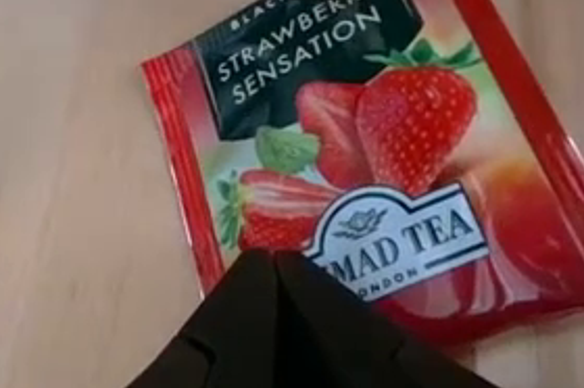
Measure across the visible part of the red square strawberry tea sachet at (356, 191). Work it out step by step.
Physical size ≈ 5.8 cm
Opposite edges: (203, 279), (539, 88)
Size in pixels = √((539 − 203)² + (279 − 88)²) = 386 px
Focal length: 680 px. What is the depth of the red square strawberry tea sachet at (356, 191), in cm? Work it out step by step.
Distance from the camera = focal length × physical size / size in pixels = 680 × 5.8 / 386 = 10.2 cm
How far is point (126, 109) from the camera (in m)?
0.130
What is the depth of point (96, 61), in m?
0.137
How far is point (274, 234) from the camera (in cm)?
10.7
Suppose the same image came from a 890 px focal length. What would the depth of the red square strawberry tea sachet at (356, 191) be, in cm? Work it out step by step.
Distance from the camera = focal length × physical size / size in pixels = 890 × 5.8 / 386 = 13.4 cm
